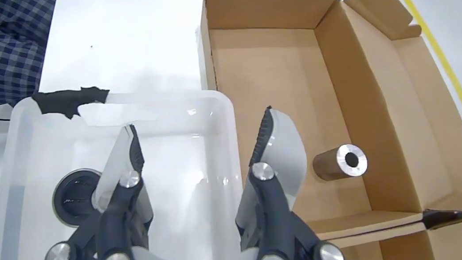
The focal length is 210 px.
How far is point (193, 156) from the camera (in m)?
0.281
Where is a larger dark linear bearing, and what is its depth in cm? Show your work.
Pixel: (73, 205)
Edge pixels: (74, 226), (77, 170)
Apparent size = sqrt((77 - 74)^2 + (226 - 170)^2) = 56 px
Real size ≈ 4.9 cm
Distance from the camera = focal length * real size / apparent size = 210 * 4.9 / 56 = 18.4 cm
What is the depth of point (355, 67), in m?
0.293
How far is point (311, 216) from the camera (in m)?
0.264
